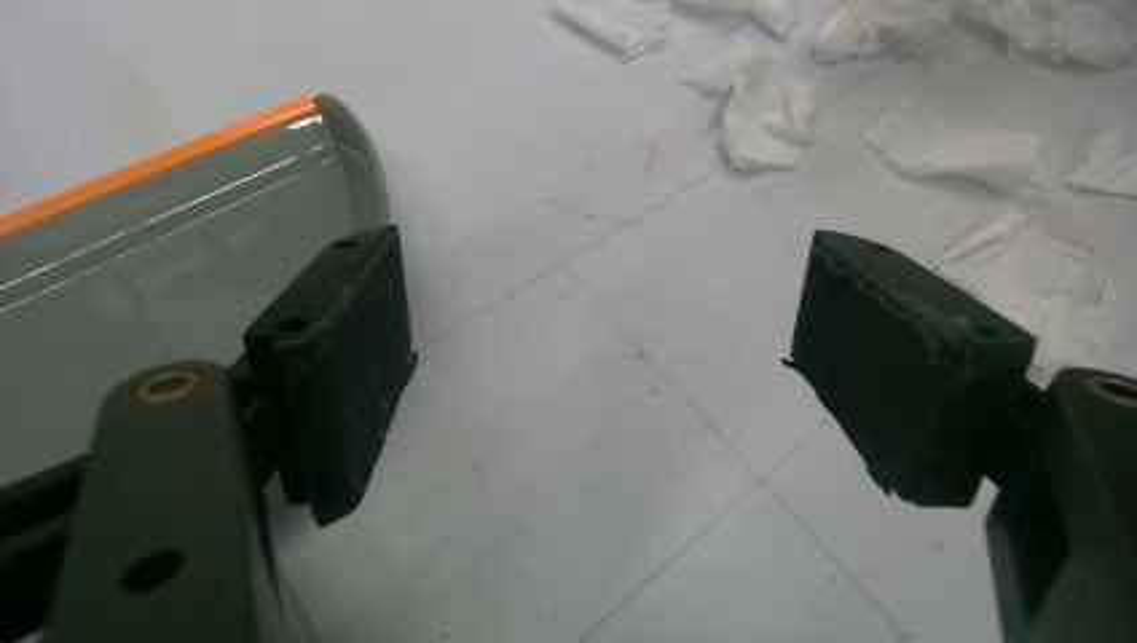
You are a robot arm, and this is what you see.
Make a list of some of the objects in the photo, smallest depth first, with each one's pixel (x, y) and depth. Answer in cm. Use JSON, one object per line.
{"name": "gray tray with orange edge", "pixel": [167, 255], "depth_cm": 19.3}
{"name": "crumpled white tissue", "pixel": [1014, 261], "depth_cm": 20.2}
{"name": "crumpled white tissue", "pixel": [918, 143], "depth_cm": 23.0}
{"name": "crumpled white tissue", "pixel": [768, 116], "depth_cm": 23.2}
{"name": "crumpled white tissue", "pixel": [720, 73], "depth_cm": 24.8}

